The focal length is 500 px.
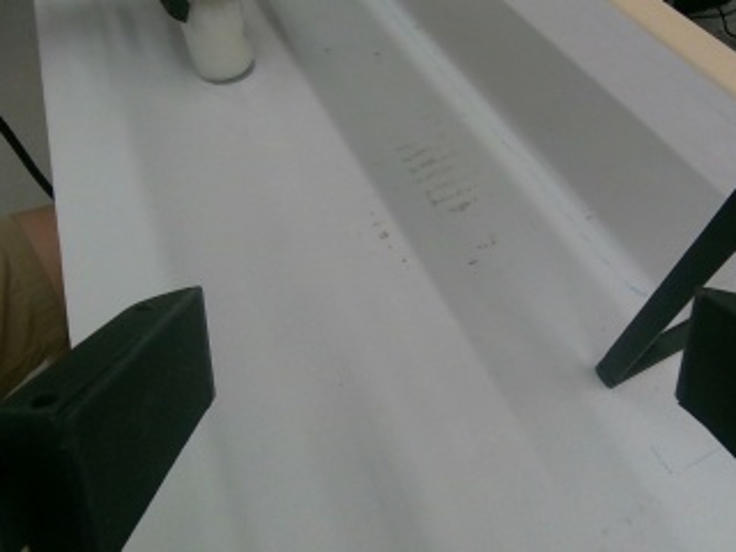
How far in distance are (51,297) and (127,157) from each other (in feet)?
0.68

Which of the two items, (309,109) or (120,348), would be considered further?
(309,109)

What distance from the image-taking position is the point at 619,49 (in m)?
0.44

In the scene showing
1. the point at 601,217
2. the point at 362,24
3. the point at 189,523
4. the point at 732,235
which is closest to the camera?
the point at 732,235

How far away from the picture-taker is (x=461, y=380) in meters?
0.26

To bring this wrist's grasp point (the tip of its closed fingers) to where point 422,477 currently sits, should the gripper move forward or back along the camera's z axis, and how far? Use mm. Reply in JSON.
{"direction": "forward", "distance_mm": 118}

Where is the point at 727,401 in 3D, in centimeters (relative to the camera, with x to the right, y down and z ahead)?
(6.2, 2.2, 8.1)

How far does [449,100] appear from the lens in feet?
1.28

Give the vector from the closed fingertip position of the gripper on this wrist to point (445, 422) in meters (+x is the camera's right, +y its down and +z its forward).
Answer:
(0.023, 0.065, 0.133)

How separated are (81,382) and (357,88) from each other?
0.37 metres

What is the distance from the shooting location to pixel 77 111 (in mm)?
380

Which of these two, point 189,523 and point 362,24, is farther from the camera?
point 362,24

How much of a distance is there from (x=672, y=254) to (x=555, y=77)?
19.0 centimetres

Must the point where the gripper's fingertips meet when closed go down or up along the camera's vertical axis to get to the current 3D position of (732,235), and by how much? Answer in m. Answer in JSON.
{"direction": "up", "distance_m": 0.020}

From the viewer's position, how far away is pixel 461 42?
0.44m

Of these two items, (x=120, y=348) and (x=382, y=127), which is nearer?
(x=120, y=348)

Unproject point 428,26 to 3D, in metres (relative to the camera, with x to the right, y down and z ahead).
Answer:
(0.057, -0.228, 0.453)

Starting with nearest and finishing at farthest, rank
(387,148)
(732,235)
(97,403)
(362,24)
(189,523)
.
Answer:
1. (97,403)
2. (732,235)
3. (189,523)
4. (387,148)
5. (362,24)

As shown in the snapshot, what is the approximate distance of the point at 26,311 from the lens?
1.541 ft

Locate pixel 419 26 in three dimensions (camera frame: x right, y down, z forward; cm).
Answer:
(4.8, -22.8, 45.2)

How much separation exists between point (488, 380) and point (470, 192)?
13.5 cm

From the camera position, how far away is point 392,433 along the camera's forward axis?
24.1 centimetres

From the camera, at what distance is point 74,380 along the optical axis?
0.07 m

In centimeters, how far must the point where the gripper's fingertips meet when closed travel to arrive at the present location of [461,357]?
16.1

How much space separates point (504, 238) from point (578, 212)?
57 mm

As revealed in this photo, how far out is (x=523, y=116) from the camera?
1.250ft

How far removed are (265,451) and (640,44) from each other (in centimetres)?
46.7
